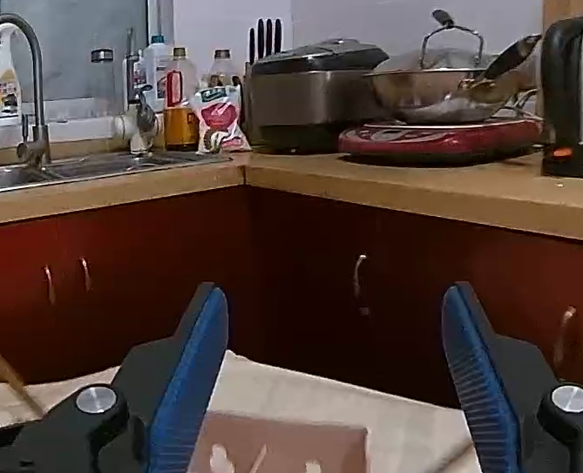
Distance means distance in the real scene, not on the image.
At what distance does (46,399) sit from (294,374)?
0.314 meters

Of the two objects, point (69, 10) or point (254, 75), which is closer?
point (254, 75)

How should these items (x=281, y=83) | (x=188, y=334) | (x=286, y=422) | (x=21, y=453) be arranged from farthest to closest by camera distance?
(x=281, y=83) → (x=286, y=422) → (x=188, y=334) → (x=21, y=453)

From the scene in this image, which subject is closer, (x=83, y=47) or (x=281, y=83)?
(x=281, y=83)

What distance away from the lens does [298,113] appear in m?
1.121

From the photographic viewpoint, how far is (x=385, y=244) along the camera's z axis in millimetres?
798

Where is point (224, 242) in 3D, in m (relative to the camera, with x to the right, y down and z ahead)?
(-0.135, 0.013, 1.081)

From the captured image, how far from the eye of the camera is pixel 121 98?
1.472 m

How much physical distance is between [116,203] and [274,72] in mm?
462

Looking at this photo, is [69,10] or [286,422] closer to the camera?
[286,422]

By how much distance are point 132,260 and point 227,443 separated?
70.5 cm

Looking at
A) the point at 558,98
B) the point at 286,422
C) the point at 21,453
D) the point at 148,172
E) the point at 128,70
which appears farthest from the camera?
the point at 128,70

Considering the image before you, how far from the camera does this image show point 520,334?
0.632 m

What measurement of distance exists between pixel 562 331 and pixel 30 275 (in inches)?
31.75

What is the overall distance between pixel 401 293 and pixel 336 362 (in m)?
0.239

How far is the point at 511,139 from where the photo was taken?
90.5 cm

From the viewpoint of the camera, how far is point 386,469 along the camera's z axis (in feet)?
1.492

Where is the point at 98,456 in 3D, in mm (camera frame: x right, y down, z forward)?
(-31, 36, 78)

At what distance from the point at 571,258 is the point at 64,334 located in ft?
2.648

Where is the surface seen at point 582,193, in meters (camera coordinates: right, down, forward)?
(0.351, -0.044, 0.583)

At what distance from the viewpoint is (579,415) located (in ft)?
0.251

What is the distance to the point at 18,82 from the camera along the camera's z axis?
1314 millimetres

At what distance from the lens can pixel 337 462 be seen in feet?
0.929
